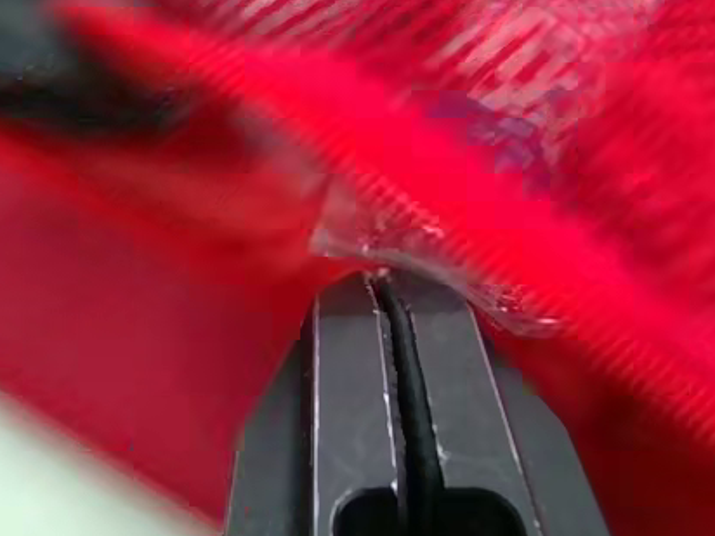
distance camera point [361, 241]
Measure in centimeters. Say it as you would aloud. ten centimetres
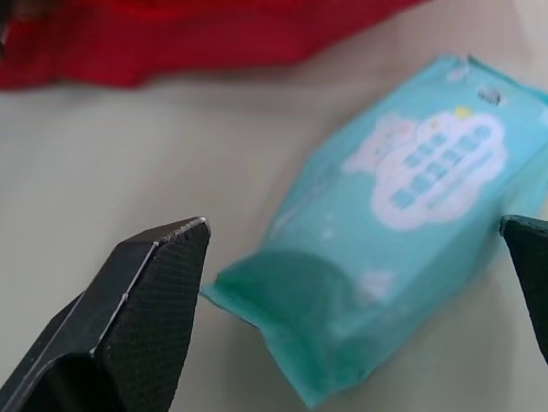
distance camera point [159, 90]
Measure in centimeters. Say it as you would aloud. sixteen centimetres
